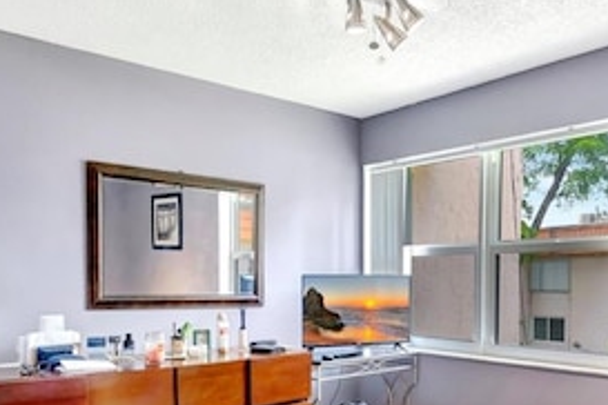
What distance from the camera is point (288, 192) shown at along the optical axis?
4241 mm

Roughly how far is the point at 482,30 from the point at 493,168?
1101mm

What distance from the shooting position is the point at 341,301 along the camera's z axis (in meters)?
3.90

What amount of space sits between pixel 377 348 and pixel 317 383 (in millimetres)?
605

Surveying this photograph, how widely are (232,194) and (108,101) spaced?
885 millimetres

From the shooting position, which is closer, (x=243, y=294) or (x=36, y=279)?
(x=36, y=279)

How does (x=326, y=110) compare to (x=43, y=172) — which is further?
(x=326, y=110)

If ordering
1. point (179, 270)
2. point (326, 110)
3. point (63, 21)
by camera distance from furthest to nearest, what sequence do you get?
point (326, 110) → point (179, 270) → point (63, 21)

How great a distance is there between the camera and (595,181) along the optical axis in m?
3.32

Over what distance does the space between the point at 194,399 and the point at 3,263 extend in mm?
1149

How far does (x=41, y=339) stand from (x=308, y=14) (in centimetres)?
197

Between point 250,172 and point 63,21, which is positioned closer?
point 63,21

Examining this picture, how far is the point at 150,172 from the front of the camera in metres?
3.63

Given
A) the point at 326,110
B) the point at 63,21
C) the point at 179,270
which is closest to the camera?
the point at 63,21

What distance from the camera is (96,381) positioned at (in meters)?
2.77

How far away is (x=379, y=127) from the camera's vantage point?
4.57 meters

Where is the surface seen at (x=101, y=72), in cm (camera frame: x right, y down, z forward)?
(-107, -67, 355)

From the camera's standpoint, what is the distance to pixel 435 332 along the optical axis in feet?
13.5

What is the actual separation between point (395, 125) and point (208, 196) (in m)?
1.46

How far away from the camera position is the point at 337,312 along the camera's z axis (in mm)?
3876

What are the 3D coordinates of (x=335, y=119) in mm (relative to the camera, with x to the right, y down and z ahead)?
(248, -583, 4579)

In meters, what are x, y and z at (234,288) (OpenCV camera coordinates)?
(-0.42, 0.56, 3.89)

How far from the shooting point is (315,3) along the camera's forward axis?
9.25 feet
